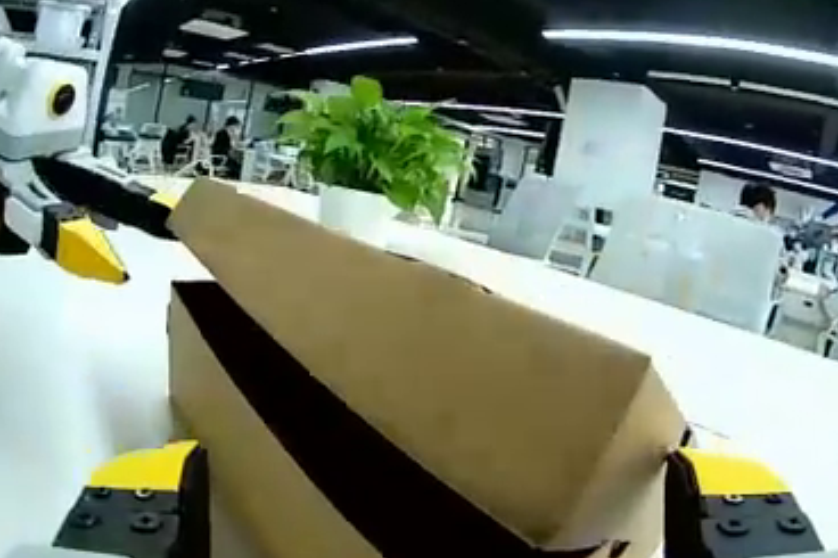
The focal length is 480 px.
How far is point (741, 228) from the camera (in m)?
0.974
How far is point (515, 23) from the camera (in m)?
4.209
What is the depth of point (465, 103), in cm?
512.5
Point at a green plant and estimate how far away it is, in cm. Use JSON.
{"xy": [370, 144], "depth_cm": 82.4}
